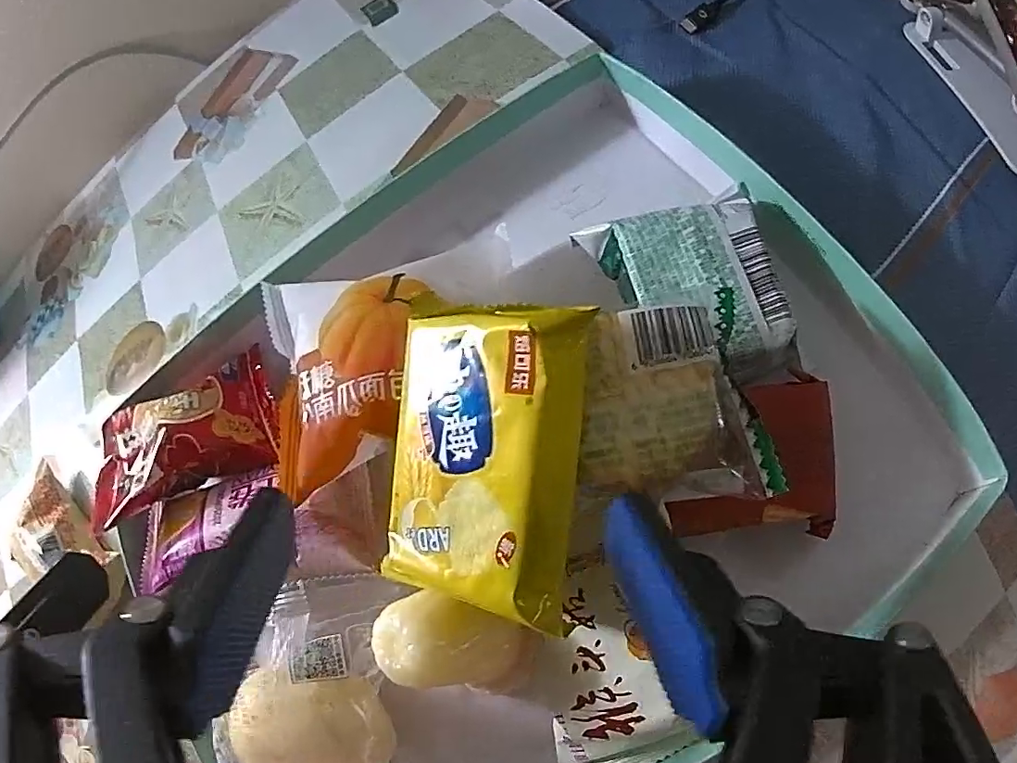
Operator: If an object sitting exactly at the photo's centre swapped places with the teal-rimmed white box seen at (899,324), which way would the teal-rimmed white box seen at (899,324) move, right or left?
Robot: left
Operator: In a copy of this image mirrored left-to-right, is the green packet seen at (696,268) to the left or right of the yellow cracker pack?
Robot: left
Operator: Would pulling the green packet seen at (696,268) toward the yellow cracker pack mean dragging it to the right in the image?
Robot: no
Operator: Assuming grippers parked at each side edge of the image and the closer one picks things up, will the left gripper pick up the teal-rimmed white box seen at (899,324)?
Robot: no
